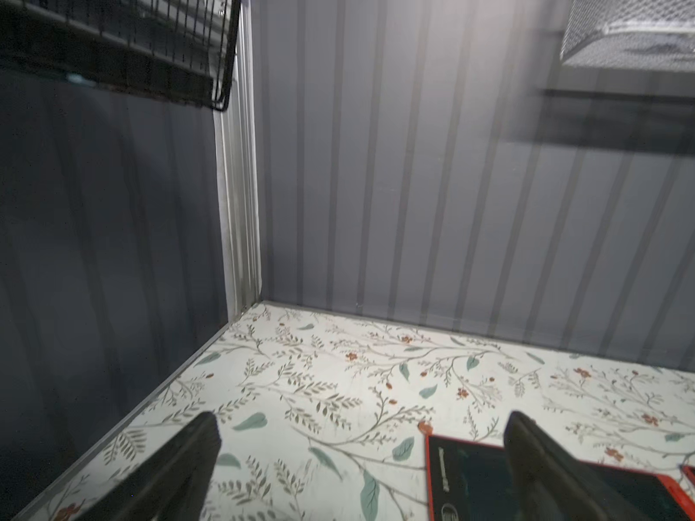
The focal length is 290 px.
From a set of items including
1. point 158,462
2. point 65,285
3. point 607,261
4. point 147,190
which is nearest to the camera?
point 158,462

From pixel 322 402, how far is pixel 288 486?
0.280 ft

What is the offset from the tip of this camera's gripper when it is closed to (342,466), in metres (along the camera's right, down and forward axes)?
(-0.008, 0.117, 0.159)

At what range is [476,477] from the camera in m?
0.245

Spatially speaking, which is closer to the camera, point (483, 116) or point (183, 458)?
point (183, 458)

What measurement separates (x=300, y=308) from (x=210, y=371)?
17.6 cm

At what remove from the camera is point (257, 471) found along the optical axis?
0.248m

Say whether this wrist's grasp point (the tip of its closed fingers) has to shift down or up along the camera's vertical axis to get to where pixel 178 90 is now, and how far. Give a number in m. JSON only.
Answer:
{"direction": "up", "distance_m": 0.138}

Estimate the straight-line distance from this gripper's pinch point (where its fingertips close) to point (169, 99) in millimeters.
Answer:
181

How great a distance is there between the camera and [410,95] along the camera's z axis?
40.0cm

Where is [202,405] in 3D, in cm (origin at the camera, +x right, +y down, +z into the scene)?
(-14.8, 14.0, 30.7)

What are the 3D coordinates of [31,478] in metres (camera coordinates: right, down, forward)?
(-0.265, 0.172, 0.257)

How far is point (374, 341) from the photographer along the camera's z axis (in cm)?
41.7

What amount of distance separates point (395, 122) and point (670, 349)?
20.53 inches

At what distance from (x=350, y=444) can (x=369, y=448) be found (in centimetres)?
1.8

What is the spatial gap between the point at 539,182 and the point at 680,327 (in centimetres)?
29.4

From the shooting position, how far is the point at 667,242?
38.1cm

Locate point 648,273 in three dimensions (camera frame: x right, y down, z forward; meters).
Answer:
(0.429, 0.017, 0.397)

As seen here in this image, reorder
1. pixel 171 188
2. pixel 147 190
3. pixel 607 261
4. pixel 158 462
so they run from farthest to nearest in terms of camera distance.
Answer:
pixel 607 261
pixel 171 188
pixel 147 190
pixel 158 462

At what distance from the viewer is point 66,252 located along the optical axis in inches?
10.61

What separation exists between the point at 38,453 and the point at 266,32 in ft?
1.663

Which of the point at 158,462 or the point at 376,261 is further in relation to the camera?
the point at 376,261

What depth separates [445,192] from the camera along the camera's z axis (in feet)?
1.401

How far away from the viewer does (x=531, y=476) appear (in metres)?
0.079

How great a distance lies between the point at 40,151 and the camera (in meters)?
0.244

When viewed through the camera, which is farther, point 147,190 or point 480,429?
point 147,190

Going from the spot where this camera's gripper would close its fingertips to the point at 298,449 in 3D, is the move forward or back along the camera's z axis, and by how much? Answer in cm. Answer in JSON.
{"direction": "forward", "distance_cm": 17.2}
